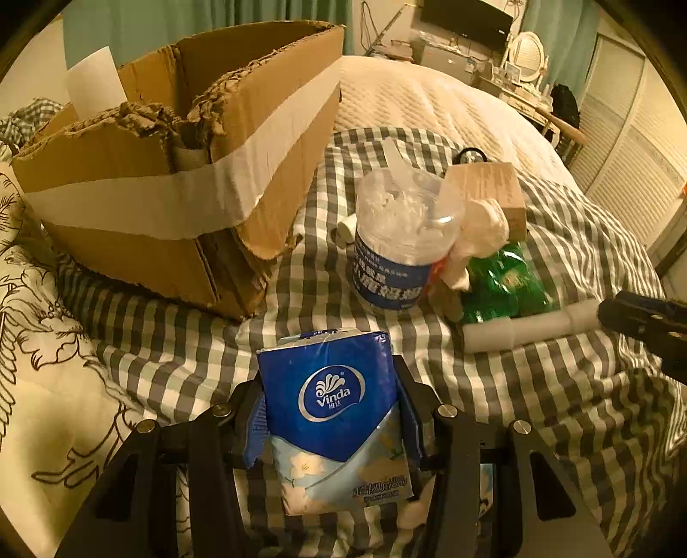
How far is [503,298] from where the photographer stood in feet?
0.492

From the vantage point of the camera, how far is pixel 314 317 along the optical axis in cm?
16.7

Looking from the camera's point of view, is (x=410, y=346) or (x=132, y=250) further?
(x=410, y=346)

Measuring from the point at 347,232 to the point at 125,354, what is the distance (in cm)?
17.9

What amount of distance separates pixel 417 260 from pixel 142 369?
16.9cm

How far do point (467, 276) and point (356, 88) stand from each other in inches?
11.88

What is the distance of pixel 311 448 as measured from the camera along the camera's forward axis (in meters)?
0.082

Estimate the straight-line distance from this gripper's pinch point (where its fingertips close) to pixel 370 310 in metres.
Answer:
0.055

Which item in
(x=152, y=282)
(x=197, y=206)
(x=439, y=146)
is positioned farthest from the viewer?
(x=439, y=146)

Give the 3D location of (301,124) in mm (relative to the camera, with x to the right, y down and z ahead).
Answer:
(-18, -91, 121)

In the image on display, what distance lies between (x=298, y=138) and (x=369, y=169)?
127 mm

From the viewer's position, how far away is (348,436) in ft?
0.272

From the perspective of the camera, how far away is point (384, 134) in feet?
0.843

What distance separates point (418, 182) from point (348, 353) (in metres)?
0.112

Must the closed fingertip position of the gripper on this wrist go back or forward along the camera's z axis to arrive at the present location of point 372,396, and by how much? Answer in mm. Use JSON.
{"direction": "back", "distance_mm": 43}

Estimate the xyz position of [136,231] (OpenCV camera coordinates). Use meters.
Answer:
(-0.083, -0.026, 0.086)

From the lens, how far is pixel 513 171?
18.2cm

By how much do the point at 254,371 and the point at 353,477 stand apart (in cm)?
9.5

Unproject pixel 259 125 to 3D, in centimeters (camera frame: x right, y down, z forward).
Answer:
(-2.6, -5.8, 7.5)

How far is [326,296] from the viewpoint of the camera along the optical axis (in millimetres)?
177

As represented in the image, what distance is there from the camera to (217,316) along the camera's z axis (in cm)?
16.1

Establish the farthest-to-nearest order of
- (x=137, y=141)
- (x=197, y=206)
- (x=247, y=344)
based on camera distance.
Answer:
1. (x=247, y=344)
2. (x=197, y=206)
3. (x=137, y=141)

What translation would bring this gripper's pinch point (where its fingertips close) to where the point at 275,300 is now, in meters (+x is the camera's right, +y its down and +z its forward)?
(-0.038, -0.030, 0.041)

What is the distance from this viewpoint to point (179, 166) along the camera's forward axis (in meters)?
0.061

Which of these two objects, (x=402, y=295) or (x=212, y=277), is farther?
(x=402, y=295)

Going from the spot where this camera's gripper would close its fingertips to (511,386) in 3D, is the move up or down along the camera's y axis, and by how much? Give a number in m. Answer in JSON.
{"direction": "down", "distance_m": 0.025}
